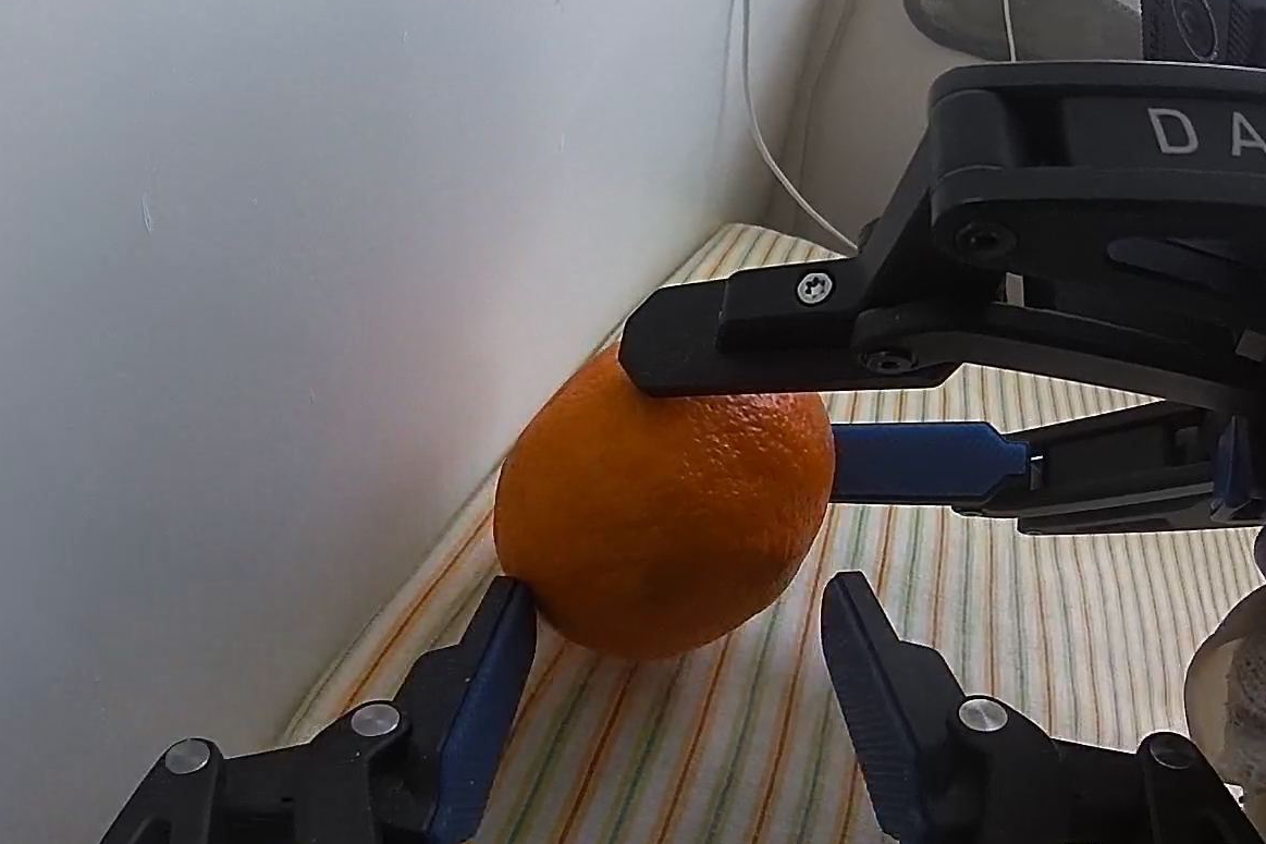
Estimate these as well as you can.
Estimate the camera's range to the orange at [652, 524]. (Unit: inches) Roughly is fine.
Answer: 4
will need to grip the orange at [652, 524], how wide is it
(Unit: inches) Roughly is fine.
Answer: 2
